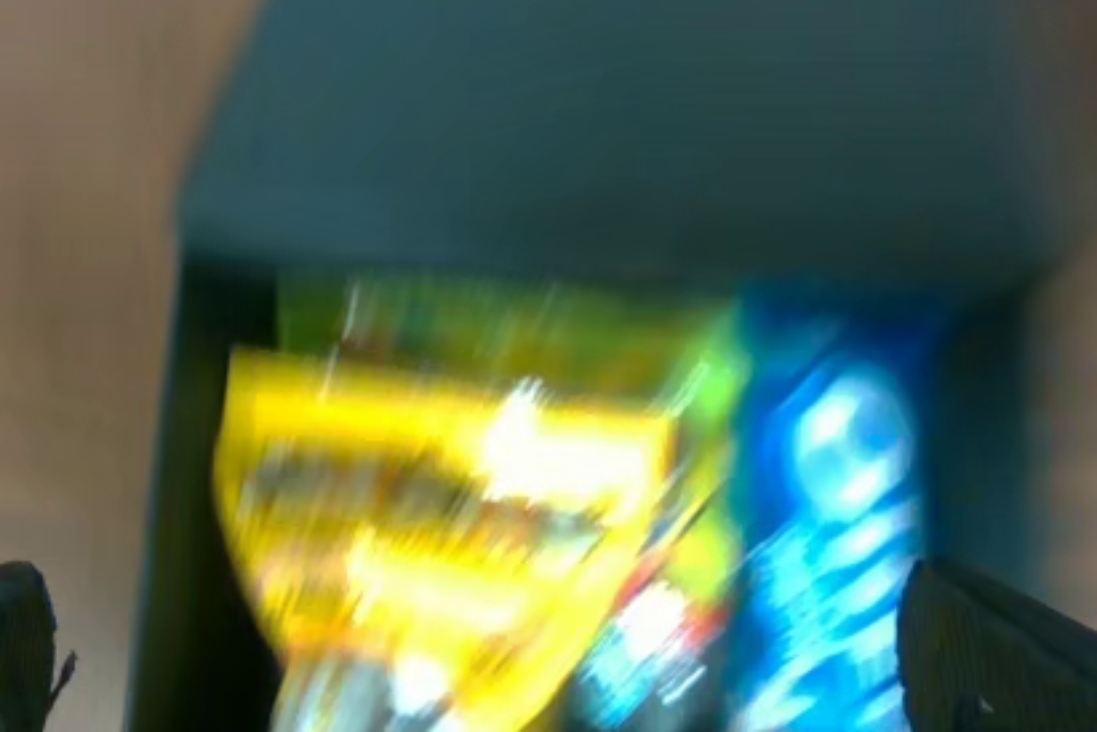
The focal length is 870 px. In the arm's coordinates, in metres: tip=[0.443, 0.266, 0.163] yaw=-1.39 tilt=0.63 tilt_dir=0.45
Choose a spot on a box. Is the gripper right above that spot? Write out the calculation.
Box: pixel (620, 68)
Going straight down, the gripper lands at: (551, 546)
Error right in the picture: about 0.019 m
Error up in the picture: about 0.113 m
Picture right, in the arm's axes = (cos(yaw), sin(yaw)) = (cos(-1.39), sin(-1.39)) = (0.180, -0.984)
Picture up, in the arm's axes = (-sin(yaw), cos(yaw)) = (0.984, 0.180)
Move = error right * picture right + error up * picture up = 0.019 * (0.180, -0.984) + 0.113 * (0.984, 0.180) = (0.115, 0.002) m
Target = tip + move = (0.443, 0.266) + (0.115, 0.002) = (0.558, 0.268) m
Length of the move = sqrt(0.115^2 + 0.002^2) = 0.115 m
Lined up (within 0.02 m)? 0.115 >= 0.02, so no
